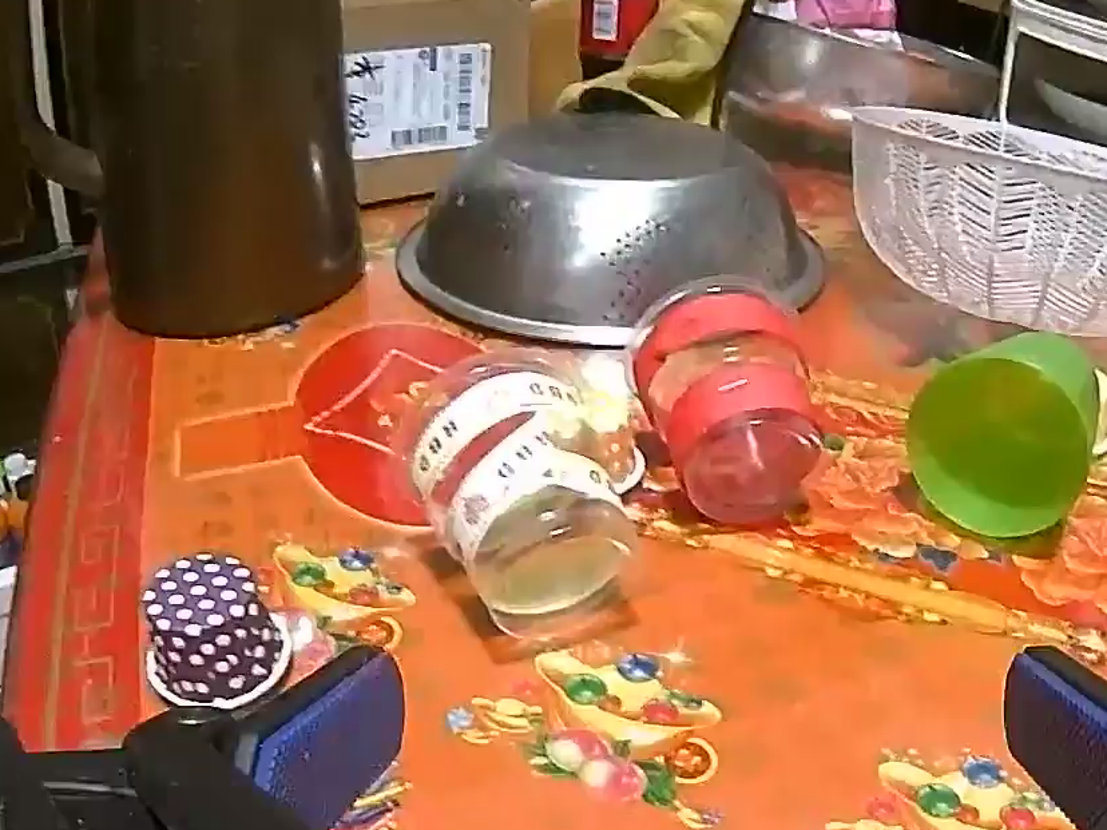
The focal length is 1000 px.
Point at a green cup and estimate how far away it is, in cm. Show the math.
Position in the image: (1004, 437)
Edges: (908, 419), (1092, 448)
Span in pixels = sqrt((1092 - 908)^2 + (448 - 419)^2) = 186 px
Real span: about 7.2 cm
Distance from the camera = focal length * real span / span in pixels = 1000 * 7.2 / 186 = 38.7 cm
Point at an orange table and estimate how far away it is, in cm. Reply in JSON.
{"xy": [726, 659], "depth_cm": 32.3}
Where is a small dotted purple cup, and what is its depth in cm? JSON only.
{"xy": [213, 631], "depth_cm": 26.9}
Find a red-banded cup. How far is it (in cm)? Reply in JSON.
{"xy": [734, 424], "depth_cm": 35.6}
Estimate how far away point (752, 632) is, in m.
0.34
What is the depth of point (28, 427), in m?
1.04
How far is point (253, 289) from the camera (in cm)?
48.5
